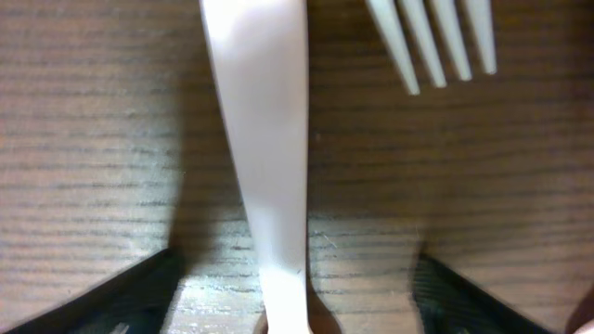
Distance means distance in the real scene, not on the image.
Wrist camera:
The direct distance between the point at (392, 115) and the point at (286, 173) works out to 3.1 cm.
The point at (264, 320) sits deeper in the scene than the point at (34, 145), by 2.0 cm.
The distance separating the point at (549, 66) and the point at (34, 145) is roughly 13.6 cm.
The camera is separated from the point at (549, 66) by 7.2 cm.
